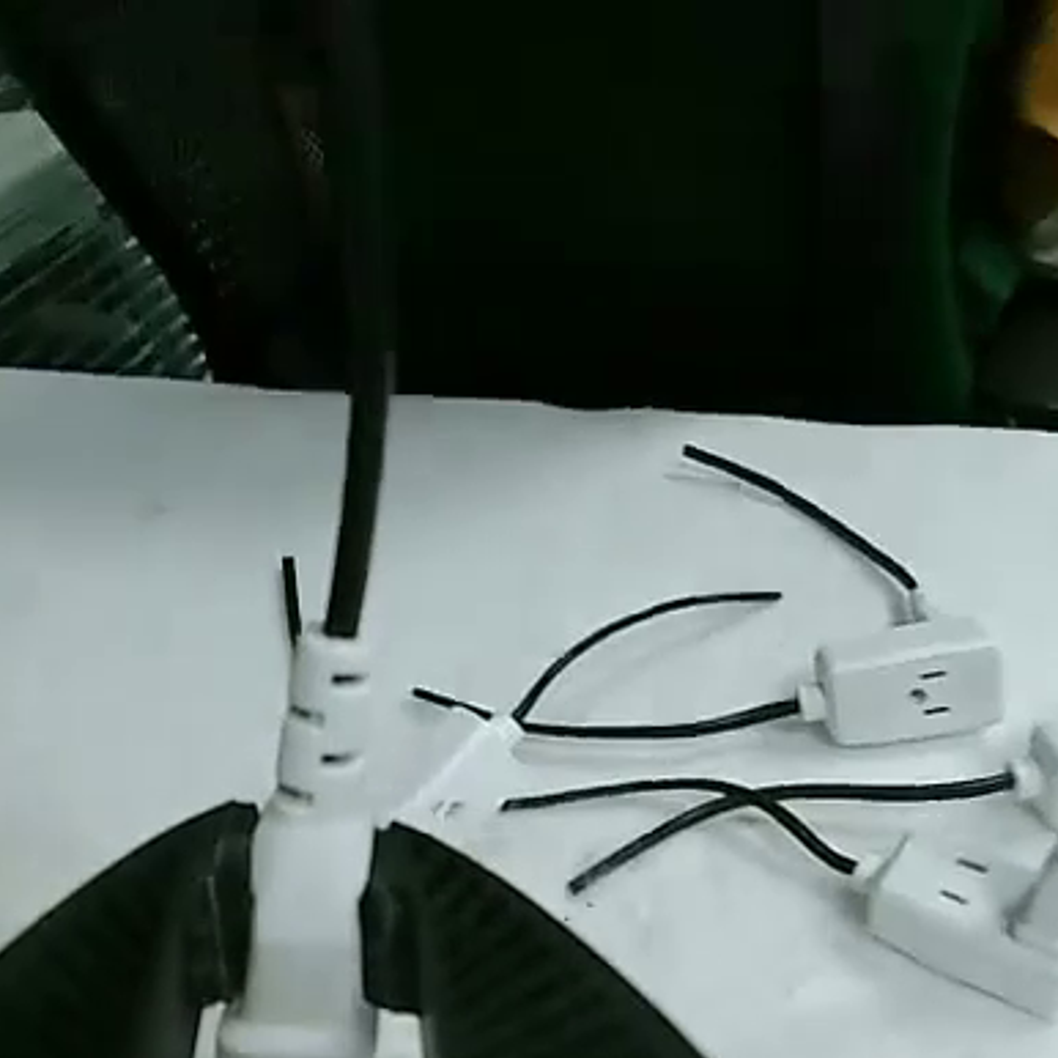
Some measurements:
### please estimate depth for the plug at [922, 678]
about 35.6 cm

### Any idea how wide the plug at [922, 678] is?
about 3.4 cm

